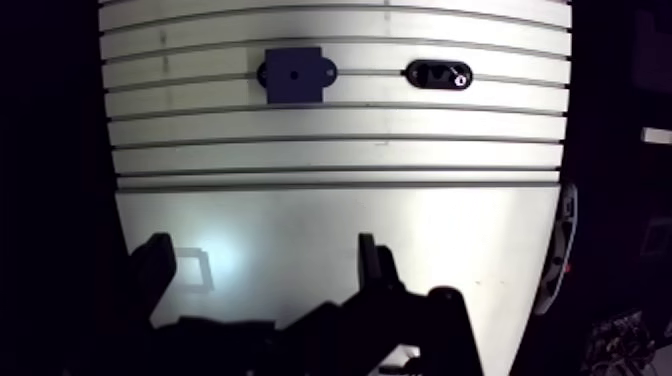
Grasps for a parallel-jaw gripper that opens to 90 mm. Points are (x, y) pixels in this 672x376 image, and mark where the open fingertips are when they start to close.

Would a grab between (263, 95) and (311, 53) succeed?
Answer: No

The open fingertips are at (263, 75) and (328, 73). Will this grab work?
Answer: Yes

